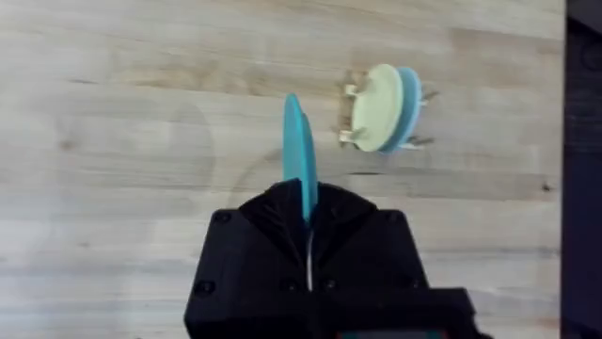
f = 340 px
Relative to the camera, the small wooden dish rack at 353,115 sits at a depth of 50.4cm.
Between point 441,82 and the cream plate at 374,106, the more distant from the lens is point 441,82.
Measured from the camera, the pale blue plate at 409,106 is 41.1cm away.
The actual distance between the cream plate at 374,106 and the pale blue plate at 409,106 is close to 5.5cm.
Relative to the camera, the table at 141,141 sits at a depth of 46.1cm.
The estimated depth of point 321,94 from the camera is 50.6cm.
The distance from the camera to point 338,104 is 51.0cm.
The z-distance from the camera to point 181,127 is 47.1cm.
